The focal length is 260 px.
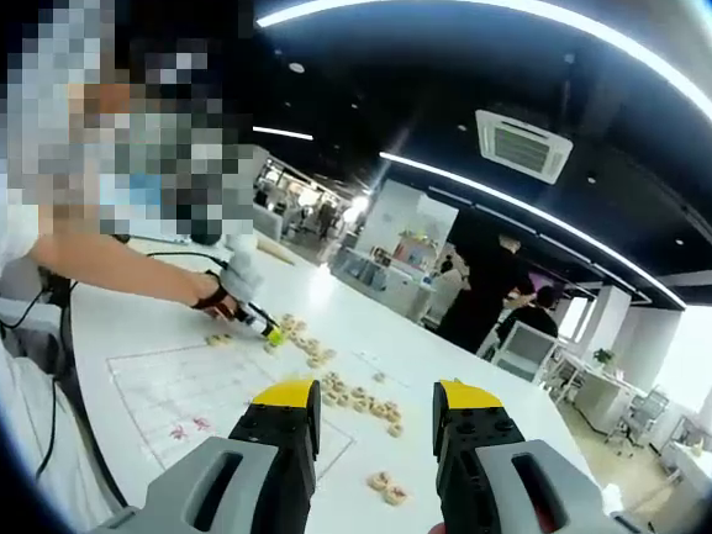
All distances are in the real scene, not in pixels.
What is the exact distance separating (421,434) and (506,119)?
2.347 metres

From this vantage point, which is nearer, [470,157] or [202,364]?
[202,364]

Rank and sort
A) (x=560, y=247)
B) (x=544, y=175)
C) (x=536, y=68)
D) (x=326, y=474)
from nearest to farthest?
(x=326, y=474) → (x=536, y=68) → (x=544, y=175) → (x=560, y=247)

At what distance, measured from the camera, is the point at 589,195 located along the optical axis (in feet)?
6.790

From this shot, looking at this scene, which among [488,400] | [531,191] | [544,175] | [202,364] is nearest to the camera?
[488,400]

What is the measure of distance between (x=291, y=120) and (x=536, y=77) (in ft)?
13.665

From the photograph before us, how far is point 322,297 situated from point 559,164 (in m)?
2.450

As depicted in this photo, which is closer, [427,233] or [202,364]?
[202,364]

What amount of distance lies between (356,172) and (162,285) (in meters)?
5.173

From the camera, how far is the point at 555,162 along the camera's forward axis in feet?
5.843

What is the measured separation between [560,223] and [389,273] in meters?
2.873

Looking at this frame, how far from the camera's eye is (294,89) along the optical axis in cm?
309.3

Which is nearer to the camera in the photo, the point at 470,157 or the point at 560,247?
the point at 470,157

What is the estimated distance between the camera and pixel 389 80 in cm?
220.6

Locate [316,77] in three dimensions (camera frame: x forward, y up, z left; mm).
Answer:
(2630, 2387, 548)

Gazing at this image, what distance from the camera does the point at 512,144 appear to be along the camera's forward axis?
199.5 cm

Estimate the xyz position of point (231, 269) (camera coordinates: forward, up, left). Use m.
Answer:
(0.419, -0.005, 0.218)

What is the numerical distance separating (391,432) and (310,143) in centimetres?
551.5

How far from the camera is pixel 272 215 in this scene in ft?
5.584

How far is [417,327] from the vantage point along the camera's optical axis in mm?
1117

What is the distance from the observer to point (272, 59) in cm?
242.5

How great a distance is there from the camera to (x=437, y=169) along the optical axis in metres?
3.951

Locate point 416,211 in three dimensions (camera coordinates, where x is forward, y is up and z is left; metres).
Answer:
(4.456, 0.984, -1.063)
